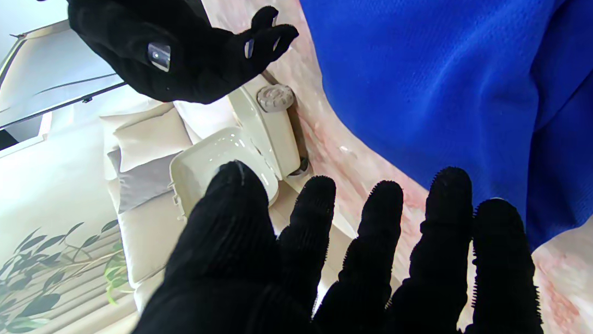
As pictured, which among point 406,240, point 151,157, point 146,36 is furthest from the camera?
point 151,157

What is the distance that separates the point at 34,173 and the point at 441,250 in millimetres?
1013

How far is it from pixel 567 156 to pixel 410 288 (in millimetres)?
101

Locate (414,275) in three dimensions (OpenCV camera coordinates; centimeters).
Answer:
(4.3, 4.0, 10.5)

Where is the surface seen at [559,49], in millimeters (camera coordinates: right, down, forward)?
(106, -47, 111)

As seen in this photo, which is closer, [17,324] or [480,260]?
[480,260]

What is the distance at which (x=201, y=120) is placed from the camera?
87.1 cm

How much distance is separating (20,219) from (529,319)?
91.6 cm

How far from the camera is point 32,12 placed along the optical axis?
2.510 m

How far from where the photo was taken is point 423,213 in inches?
11.93

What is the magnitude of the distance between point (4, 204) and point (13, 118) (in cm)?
109.5

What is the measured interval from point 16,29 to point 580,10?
349.1 centimetres

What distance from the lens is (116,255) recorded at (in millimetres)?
588

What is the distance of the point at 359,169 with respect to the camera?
1.301 feet

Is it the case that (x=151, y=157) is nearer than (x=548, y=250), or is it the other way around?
(x=548, y=250)

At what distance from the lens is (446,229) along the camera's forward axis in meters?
0.109

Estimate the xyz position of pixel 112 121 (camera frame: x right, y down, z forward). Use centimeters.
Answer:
(-56.1, -13.7, 95.8)

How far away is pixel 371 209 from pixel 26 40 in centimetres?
336.7

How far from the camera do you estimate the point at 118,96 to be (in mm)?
1565

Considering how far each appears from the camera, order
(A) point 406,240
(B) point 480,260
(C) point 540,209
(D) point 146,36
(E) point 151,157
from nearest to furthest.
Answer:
(B) point 480,260 → (C) point 540,209 → (D) point 146,36 → (A) point 406,240 → (E) point 151,157

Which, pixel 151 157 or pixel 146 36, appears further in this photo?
pixel 151 157

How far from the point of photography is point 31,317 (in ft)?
1.691

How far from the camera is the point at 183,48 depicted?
8.64 inches
